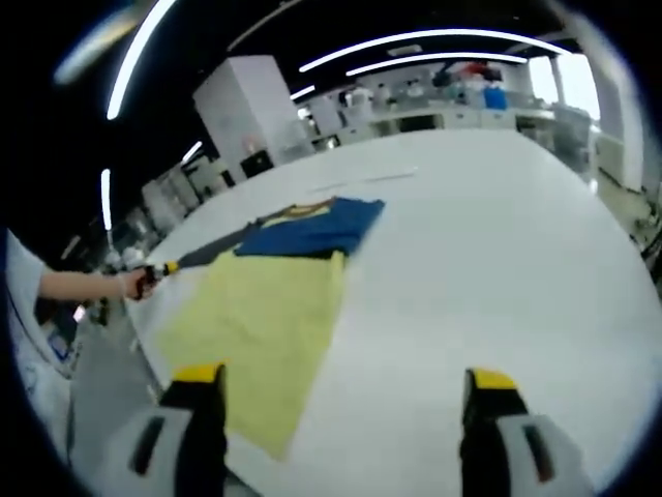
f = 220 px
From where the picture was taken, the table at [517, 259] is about 185mm away.
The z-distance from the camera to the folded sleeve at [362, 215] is 355mm.
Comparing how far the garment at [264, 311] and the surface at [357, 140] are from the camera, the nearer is the garment at [264, 311].
